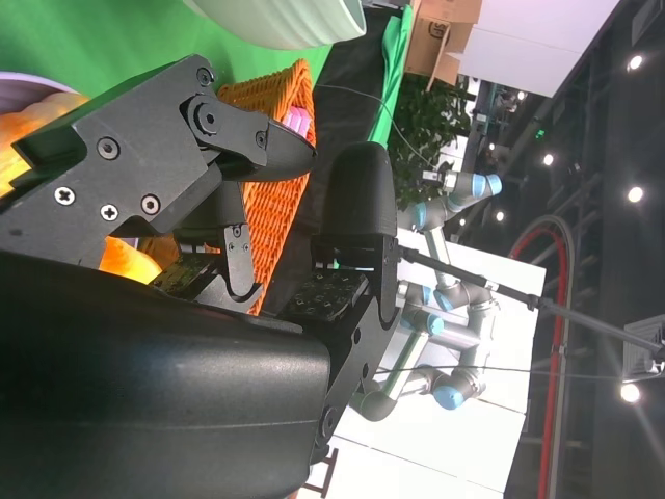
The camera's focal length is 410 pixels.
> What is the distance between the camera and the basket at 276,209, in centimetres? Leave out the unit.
53.3
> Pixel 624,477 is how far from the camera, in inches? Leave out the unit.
125.0
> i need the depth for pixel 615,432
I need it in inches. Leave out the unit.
131.9
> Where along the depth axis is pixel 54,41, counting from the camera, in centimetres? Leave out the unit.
23.5
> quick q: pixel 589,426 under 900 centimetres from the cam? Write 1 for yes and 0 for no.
1
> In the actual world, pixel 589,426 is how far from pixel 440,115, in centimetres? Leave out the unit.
388.8
